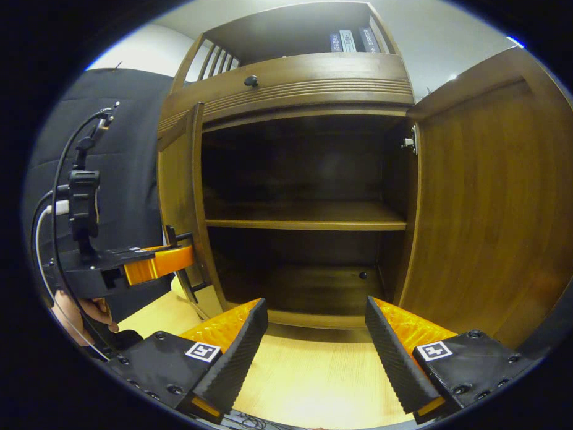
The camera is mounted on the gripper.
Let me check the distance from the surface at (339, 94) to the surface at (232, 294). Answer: 25.7 in
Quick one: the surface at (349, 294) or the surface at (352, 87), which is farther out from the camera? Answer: The surface at (349, 294)
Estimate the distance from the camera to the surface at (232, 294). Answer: 22.5 in
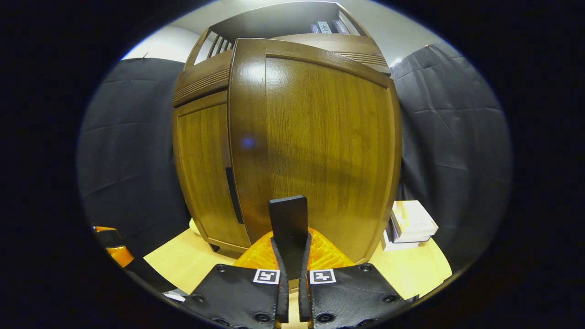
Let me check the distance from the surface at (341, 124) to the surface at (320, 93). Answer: 2.1 in
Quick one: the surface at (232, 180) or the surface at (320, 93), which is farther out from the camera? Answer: The surface at (232, 180)
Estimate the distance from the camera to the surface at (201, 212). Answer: 14.6 in
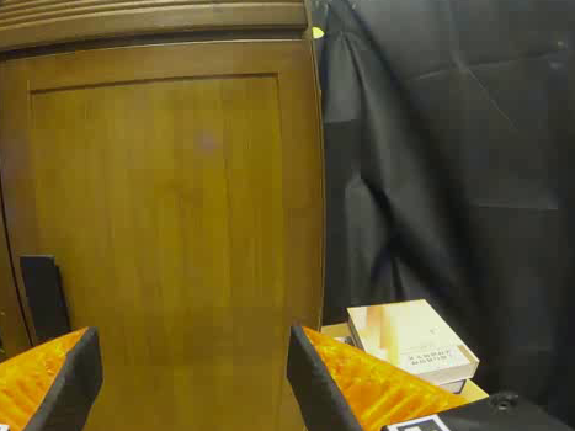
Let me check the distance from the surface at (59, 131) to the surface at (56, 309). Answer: 7.0 in
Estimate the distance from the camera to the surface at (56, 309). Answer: 11.6 in
